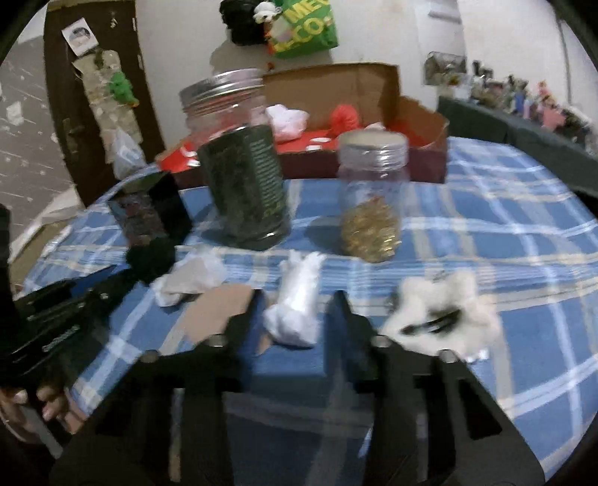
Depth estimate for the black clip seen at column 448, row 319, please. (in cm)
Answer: The black clip seen at column 448, row 319 sits about 9.4cm away.
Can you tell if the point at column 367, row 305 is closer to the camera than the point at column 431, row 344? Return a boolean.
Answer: False
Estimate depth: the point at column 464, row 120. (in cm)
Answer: It's 68.7cm away.
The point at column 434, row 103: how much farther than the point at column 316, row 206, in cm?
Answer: The point at column 434, row 103 is 73.3cm farther back.
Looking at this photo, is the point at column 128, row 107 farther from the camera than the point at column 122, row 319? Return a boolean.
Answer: True
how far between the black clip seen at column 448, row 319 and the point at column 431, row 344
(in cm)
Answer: I'd say 2.0cm.
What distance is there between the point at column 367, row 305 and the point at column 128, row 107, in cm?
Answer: About 167.5cm, straight-line.
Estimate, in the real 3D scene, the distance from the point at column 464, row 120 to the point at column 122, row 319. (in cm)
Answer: Approximately 115.3cm.
